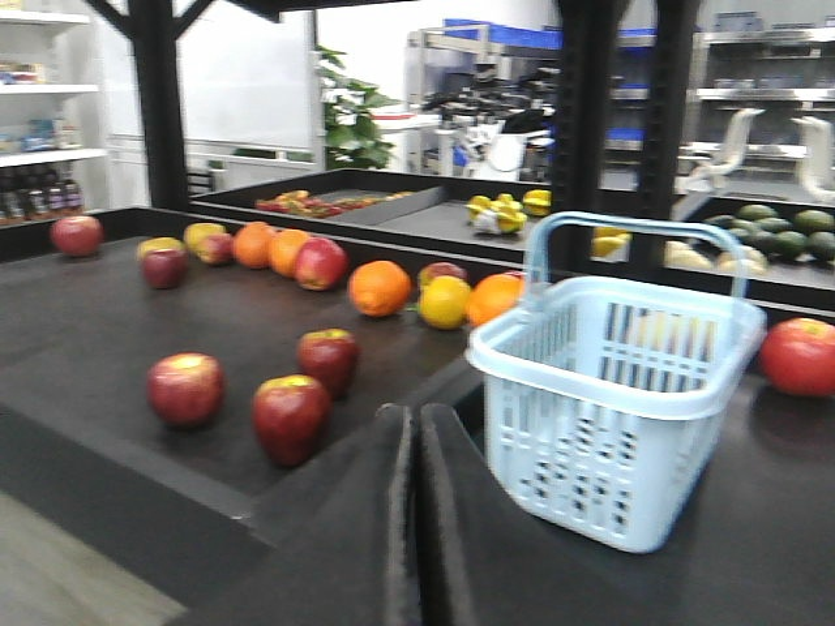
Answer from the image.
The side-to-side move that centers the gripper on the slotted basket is 0.141 m right.
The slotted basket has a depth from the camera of 0.448 m.
